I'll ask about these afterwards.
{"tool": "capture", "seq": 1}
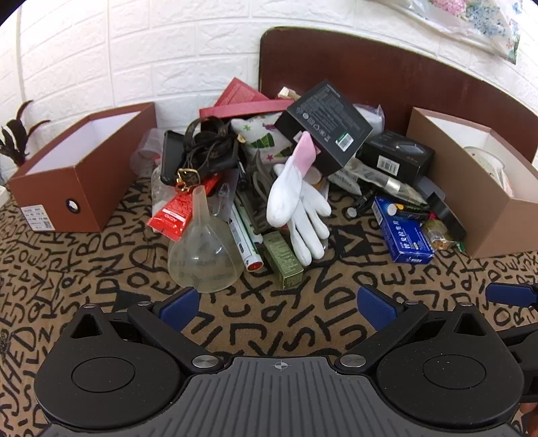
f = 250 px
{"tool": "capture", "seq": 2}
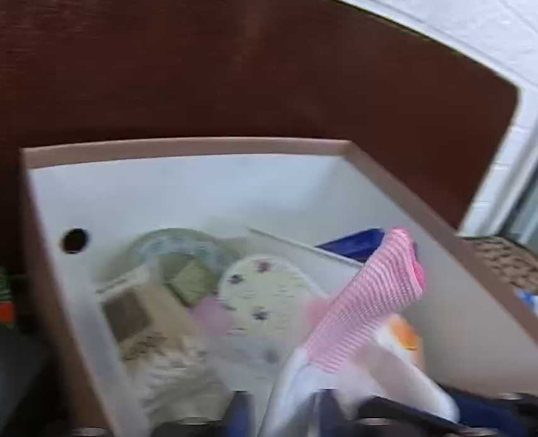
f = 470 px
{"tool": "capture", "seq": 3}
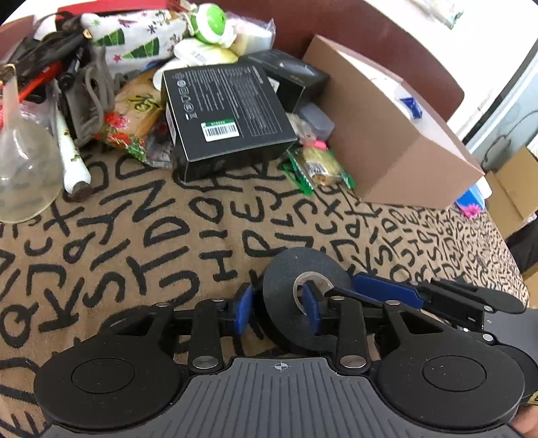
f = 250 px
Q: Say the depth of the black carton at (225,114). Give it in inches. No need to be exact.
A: 8
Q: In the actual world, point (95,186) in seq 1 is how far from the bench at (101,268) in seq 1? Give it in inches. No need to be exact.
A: 4
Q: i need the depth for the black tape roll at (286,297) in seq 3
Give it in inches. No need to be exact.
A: 6
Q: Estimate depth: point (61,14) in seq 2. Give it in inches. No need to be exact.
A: 9
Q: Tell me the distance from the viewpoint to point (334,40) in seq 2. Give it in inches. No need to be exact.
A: 14
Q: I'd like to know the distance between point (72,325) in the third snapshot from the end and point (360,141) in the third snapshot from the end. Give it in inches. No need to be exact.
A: 14
